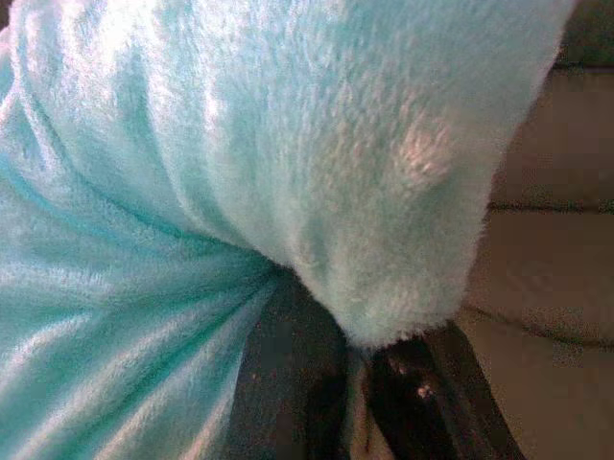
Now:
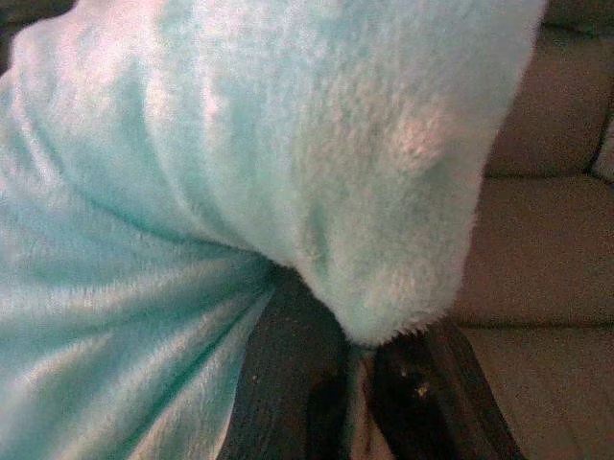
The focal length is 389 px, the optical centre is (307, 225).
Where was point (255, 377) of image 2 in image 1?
on the gripper
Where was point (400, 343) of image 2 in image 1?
on the gripper
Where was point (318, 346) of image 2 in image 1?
on the gripper
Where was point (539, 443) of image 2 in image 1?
out of view
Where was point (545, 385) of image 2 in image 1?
out of view
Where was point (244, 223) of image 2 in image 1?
moved
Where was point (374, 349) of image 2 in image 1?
on the gripper
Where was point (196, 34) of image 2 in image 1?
moved
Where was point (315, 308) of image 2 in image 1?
on the gripper
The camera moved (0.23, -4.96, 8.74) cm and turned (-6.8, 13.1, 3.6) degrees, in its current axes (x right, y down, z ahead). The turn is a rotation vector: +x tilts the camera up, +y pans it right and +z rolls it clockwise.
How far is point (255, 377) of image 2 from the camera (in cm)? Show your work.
In image 1: it moves with the camera, so can't triangulate
Depth ≈ 6.2 cm
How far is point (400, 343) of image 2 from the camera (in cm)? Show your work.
In image 1: it moves with the camera, so can't triangulate
Depth ≈ 6.4 cm
